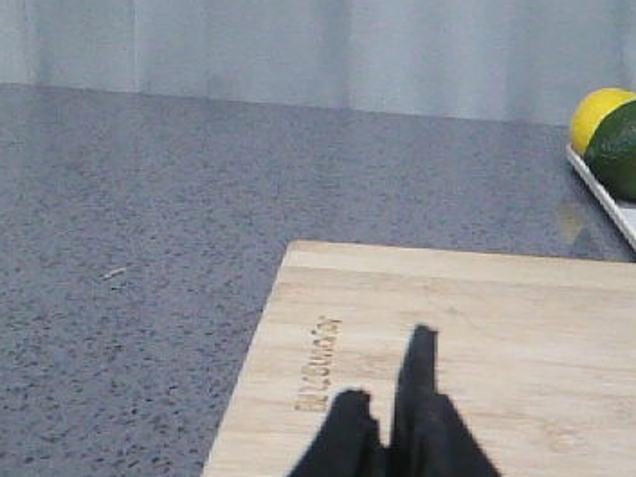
- Okay, the surface at (528, 234) versus the surface at (22, 265): which one's closer to the camera?
- Pretty sure it's the surface at (22, 265).
- Okay, the surface at (107, 411) versus the surface at (631, 267): which one's closer to the camera?
- Pretty sure it's the surface at (107, 411).
- Okay, the surface at (245, 204) versus the surface at (499, 44): which one's closer to the camera?
- Pretty sure it's the surface at (245, 204).
- The surface at (453, 432) — depth?
- About 10.4 centimetres from the camera.
- The surface at (245, 204) is how far from the surface at (107, 411)?
- I get 23.7 centimetres.
- Based on this photo, what's the distance between the surface at (631, 267) and the surface at (499, 44)?
- Best guess: 39.3 centimetres.
- I'm wondering how far the surface at (22, 265) is from the surface at (453, 432).
- approx 35.7 centimetres
